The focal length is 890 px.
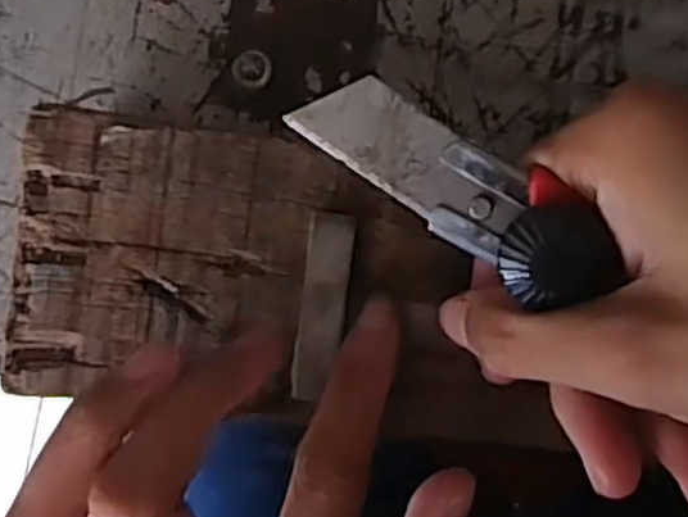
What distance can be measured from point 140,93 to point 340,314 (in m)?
0.103

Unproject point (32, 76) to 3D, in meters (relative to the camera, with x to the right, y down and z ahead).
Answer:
(-0.092, -0.054, 0.267)

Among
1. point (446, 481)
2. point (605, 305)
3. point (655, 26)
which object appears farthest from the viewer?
point (655, 26)

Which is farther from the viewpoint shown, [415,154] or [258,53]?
[258,53]

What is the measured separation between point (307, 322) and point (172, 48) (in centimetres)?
10.4

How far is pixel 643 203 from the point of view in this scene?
0.159 m

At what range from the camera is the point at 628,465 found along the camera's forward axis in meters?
0.184

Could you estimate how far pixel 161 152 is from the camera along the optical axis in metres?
0.215

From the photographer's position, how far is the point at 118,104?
266mm

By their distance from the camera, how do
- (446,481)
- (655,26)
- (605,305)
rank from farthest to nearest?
1. (655,26)
2. (446,481)
3. (605,305)

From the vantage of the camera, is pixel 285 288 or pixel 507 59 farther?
pixel 507 59

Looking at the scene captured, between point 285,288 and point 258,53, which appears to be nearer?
point 285,288

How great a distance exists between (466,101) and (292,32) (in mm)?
55

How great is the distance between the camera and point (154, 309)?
0.717 ft

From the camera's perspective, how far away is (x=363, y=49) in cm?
26.0

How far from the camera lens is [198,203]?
21.6 centimetres

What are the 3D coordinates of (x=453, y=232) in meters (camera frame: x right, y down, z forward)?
(0.022, -0.005, 0.182)

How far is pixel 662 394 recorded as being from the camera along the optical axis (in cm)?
15.5

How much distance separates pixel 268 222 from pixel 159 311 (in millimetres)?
34

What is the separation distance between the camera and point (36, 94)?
0.877 ft

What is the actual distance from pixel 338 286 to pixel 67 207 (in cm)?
6.8

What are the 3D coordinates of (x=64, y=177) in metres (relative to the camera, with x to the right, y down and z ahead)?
(-0.067, -0.019, 0.217)

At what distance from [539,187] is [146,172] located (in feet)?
0.313
